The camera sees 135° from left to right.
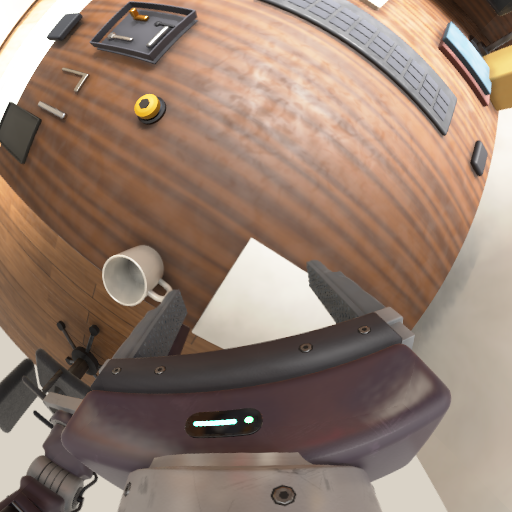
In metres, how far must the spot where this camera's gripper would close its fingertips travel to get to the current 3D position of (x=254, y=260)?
0.219

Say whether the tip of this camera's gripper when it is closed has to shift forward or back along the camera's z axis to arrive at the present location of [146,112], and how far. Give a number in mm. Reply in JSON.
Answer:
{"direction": "forward", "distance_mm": 109}

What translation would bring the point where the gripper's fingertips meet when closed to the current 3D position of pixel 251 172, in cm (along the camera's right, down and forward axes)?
(0.2, -17.5, 18.2)

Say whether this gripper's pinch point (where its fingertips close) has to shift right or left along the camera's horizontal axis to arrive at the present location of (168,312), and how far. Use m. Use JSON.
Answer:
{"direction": "left", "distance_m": 0.054}

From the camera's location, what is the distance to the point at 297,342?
6.7cm

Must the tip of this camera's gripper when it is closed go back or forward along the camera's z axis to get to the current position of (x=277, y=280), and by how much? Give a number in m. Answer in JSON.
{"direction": "forward", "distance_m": 0.229}

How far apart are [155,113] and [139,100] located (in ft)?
0.140

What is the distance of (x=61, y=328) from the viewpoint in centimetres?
117.0

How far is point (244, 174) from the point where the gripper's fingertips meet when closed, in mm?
251

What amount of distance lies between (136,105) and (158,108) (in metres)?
0.043

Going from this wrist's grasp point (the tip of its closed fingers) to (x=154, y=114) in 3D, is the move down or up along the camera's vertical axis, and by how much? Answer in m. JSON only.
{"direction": "up", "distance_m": 0.285}

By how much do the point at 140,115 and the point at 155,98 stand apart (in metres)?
0.041

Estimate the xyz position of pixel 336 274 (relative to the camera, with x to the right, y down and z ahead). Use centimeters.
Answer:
(5.4, 1.2, 13.9)

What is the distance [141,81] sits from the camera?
0.301 metres

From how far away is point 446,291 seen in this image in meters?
0.547

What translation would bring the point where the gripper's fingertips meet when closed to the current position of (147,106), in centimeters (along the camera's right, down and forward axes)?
(-18.1, -29.1, 10.4)

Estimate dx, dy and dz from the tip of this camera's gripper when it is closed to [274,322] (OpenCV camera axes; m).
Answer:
(0.048, 0.109, 0.252)

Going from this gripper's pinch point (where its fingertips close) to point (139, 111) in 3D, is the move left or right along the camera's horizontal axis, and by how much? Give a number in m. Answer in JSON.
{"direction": "left", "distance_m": 0.197}

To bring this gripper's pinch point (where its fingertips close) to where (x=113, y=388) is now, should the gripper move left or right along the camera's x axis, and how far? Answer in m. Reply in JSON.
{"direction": "left", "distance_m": 0.040}

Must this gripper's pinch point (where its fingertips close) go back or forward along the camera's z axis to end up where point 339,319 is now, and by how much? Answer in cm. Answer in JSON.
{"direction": "back", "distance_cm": 6.7}
